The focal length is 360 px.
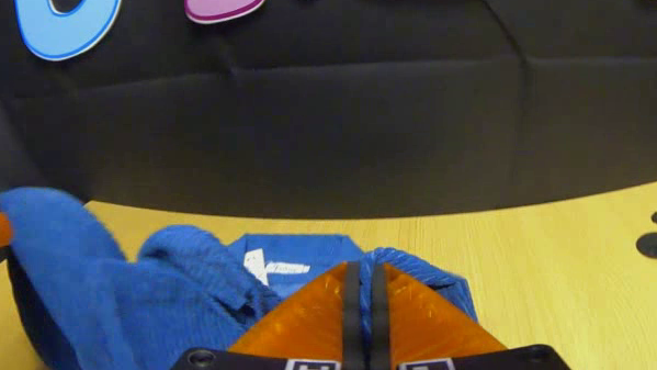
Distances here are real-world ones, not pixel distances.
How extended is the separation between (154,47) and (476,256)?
0.479 m

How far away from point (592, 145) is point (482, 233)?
7.31 inches

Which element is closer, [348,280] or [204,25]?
[348,280]

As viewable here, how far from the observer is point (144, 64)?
0.392 meters

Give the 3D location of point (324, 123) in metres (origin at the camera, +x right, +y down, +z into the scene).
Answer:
(-0.005, -0.079, 0.394)

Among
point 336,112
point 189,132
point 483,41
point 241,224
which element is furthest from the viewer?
point 241,224

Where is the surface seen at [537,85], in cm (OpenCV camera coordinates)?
(22.1, -11.0, 30.5)

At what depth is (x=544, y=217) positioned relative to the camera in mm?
376

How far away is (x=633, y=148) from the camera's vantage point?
1.061 feet

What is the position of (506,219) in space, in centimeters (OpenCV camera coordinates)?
(21.9, 5.7, 39.8)

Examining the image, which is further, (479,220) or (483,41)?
(479,220)

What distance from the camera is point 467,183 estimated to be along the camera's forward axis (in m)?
0.409

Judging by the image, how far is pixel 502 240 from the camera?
1.199ft

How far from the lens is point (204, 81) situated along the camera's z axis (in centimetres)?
39.1

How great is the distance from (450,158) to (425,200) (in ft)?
0.251

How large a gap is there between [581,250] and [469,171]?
0.176 m

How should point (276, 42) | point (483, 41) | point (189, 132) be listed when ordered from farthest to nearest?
point (189, 132)
point (276, 42)
point (483, 41)

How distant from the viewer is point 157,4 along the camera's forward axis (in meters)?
0.335

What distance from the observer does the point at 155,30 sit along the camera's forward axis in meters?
0.358

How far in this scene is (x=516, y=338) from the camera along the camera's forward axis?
24.2 cm

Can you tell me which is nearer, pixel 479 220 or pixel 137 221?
pixel 479 220

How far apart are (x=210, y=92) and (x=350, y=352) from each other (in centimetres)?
39.2

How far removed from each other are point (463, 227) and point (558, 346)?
0.220 metres
